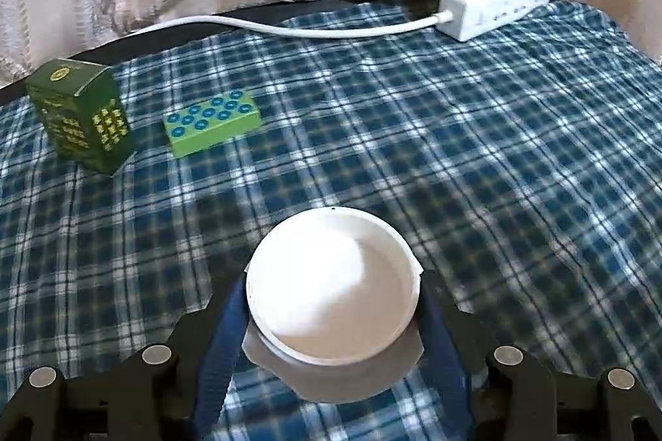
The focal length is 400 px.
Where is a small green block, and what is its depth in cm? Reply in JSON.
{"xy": [200, 126], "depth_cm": 24.1}
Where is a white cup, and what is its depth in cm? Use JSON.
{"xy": [334, 279], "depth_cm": 11.2}
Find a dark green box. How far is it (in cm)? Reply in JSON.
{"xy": [77, 103], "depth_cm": 18.8}
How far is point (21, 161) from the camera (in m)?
0.241
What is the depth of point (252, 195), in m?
0.223
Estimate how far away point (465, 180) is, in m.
0.229
